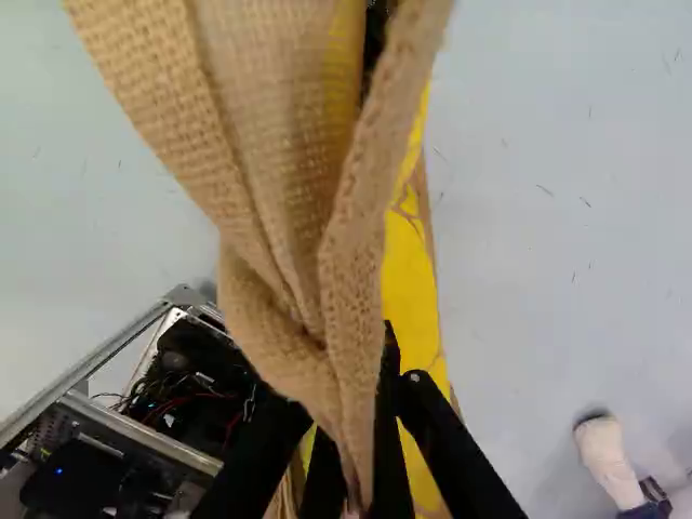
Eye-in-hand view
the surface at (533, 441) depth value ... 0.77 m.
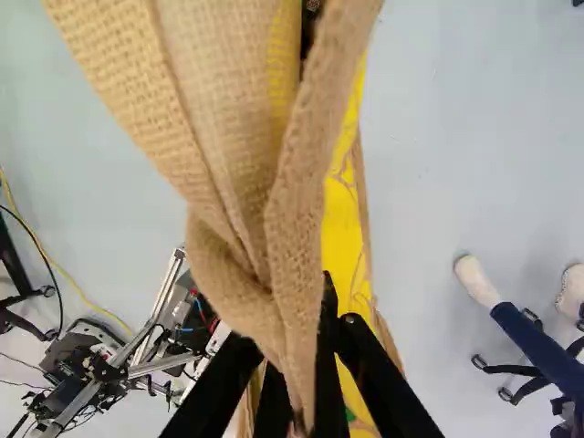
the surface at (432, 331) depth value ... 1.24 m.
